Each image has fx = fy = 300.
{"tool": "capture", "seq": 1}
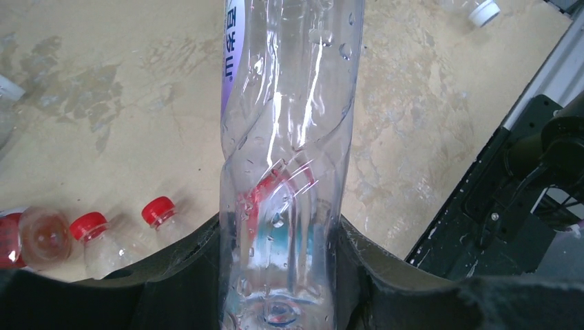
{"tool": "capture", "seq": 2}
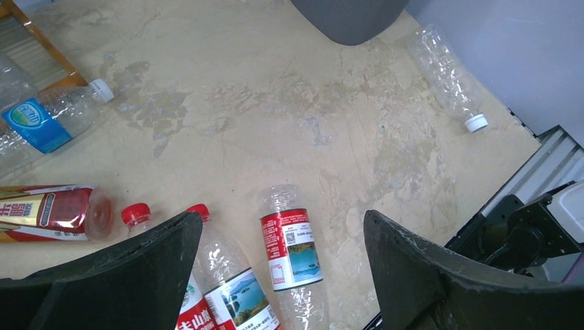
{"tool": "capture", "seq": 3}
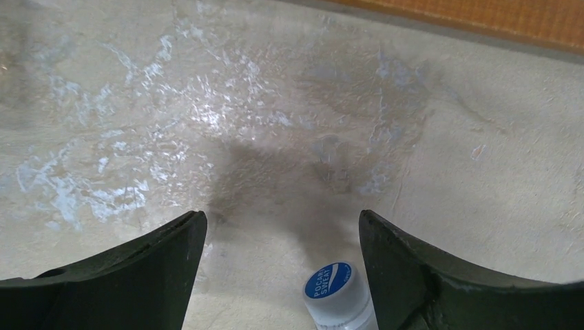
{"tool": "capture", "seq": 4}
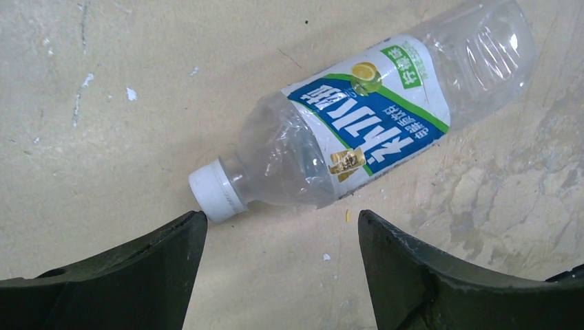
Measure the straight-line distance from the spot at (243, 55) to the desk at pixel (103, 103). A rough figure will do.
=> 83 millimetres
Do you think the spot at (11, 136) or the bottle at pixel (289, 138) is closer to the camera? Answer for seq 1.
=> the bottle at pixel (289, 138)
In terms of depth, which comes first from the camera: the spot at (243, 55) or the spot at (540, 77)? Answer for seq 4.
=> the spot at (243, 55)
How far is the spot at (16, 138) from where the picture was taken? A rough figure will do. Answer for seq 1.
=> 353 millimetres
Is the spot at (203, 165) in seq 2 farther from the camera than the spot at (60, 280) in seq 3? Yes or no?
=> yes
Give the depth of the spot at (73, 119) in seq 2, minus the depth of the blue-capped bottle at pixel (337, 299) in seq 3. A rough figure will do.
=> 253 millimetres
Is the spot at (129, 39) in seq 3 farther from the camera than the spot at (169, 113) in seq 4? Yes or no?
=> no
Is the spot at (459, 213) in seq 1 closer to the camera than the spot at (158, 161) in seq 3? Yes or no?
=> no
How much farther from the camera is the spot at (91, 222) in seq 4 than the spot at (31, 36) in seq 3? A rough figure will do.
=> 25 millimetres
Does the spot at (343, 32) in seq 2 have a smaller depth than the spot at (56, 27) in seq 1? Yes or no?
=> no
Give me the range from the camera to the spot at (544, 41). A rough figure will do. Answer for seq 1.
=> 425 millimetres
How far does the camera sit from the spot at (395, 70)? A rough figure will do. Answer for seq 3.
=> 152 millimetres
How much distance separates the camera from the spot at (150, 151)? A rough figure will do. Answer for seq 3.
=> 157 millimetres
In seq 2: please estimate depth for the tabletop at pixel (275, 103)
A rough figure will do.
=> 493 millimetres
